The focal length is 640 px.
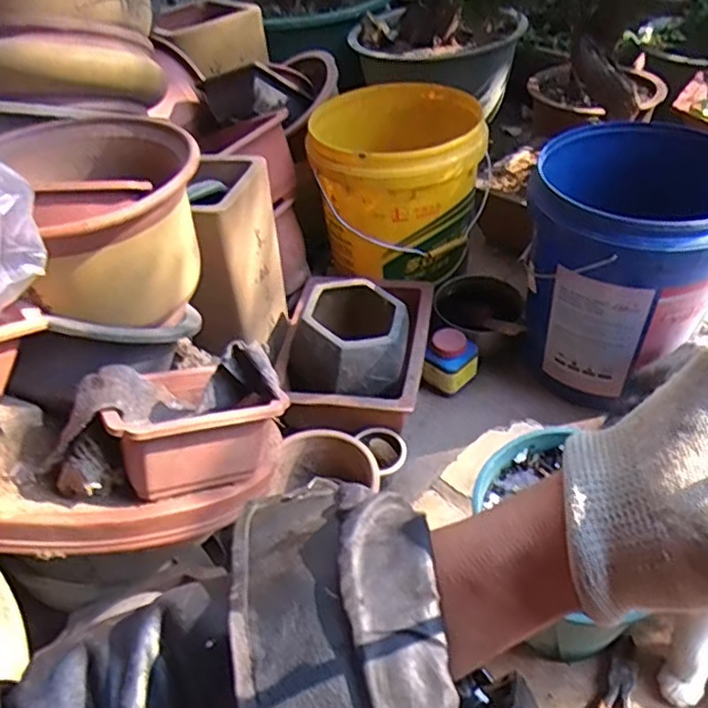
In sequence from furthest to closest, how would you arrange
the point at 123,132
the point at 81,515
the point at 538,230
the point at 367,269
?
the point at 367,269, the point at 538,230, the point at 123,132, the point at 81,515

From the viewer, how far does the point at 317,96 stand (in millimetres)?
1156

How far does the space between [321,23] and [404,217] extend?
762 mm

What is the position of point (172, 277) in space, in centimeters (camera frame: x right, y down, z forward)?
(-19.5, -8.2, 68.4)

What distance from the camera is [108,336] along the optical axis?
65.3 centimetres

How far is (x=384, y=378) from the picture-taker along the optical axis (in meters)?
0.953

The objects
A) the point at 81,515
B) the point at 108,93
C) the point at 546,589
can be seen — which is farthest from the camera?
the point at 108,93

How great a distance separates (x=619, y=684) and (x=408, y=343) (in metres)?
0.607

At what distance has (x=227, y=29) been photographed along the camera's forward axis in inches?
47.23

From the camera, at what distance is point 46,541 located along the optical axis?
0.604m

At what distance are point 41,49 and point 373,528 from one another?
69.7 centimetres

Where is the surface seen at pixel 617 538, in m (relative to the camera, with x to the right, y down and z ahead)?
(0.081, 0.057, 0.195)

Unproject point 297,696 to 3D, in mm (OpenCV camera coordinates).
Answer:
(-18, 109, 203)

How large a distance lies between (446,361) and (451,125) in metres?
0.425

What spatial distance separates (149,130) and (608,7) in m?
0.803

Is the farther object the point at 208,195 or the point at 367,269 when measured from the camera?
the point at 367,269

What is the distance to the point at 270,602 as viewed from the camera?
0.757 ft

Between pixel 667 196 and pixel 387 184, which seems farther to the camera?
pixel 667 196

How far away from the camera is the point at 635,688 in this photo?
1.539ft

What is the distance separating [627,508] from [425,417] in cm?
87.1

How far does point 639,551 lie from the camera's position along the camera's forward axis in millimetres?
191

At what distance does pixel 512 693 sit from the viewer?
0.251m
